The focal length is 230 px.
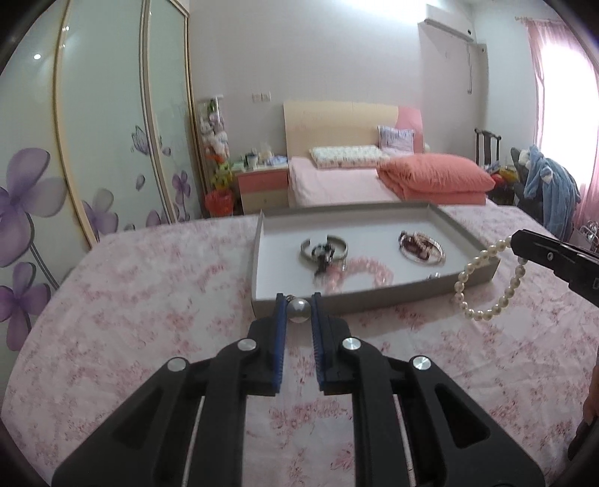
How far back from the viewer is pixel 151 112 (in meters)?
1.070

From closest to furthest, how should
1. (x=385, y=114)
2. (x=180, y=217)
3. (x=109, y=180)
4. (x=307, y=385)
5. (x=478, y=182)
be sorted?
(x=307, y=385) → (x=109, y=180) → (x=478, y=182) → (x=180, y=217) → (x=385, y=114)

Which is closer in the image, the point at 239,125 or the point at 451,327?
the point at 451,327

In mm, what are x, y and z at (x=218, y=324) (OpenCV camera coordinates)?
(-86, 86, 226)

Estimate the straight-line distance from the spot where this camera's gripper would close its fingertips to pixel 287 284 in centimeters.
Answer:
14.6

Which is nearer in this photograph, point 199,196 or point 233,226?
point 233,226

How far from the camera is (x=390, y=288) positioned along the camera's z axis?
213 mm

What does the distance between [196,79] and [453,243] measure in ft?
7.983

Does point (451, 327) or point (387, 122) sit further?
point (387, 122)

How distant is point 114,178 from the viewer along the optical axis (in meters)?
0.850

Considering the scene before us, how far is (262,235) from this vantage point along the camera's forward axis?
0.362 m

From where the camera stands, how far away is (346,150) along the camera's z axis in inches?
76.79

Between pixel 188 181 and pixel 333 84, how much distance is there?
5.431 ft

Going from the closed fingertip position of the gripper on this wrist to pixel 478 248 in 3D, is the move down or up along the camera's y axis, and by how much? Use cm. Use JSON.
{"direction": "up", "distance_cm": 2.9}

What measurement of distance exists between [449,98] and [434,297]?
297.8 centimetres

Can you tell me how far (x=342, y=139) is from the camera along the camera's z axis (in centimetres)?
207.2

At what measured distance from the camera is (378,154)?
1.844 m

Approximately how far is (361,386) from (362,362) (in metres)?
0.011

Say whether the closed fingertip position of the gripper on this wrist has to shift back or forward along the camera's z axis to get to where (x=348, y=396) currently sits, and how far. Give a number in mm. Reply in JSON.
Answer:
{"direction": "forward", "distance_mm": 24}

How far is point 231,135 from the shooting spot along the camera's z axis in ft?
6.605

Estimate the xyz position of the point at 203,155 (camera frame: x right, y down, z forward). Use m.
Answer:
(-0.937, -0.868, 2.002)

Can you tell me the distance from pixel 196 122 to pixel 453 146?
2.959 metres

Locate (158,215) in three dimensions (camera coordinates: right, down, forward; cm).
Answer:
(-93.3, -19.4, 132.5)

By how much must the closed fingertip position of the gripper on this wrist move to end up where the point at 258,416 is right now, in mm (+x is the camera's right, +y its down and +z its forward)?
(-31, 101, 12)

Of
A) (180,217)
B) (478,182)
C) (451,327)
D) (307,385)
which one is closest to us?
(307,385)

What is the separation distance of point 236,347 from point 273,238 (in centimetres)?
29.5

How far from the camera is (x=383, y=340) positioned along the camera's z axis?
0.199 metres
